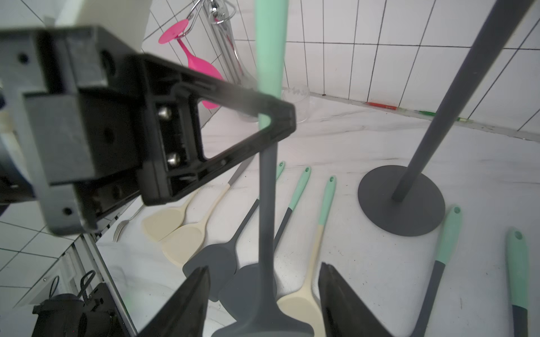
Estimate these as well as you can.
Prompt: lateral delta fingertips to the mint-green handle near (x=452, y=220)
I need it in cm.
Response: 32.3 to the right

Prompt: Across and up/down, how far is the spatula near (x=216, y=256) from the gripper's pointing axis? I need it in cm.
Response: 9.9 to the left / 24.5 down

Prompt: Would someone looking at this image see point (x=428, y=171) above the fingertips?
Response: yes

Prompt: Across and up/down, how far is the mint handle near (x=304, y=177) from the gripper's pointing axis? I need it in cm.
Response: 9.8 to the right / 13.1 down

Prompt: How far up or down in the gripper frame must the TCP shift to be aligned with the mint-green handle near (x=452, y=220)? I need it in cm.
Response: 13.0 down

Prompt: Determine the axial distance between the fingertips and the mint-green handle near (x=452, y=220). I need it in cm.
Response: 19.1

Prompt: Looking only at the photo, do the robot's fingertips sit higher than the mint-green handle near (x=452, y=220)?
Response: no

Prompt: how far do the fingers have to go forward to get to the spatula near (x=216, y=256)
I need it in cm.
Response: 21.5

